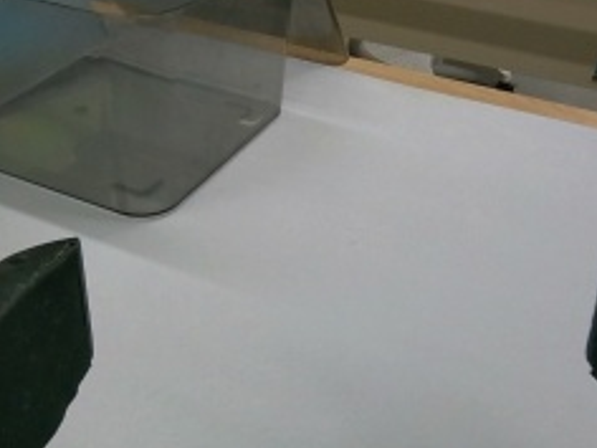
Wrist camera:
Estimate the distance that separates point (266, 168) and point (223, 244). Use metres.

0.077

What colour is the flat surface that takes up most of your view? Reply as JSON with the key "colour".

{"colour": "white"}

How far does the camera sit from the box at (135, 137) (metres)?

0.245

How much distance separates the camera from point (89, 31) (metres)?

0.218

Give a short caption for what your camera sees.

Translucent container on a tabletop

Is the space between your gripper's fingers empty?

Yes, there is nothing between the fingers but the bare surface beyond.

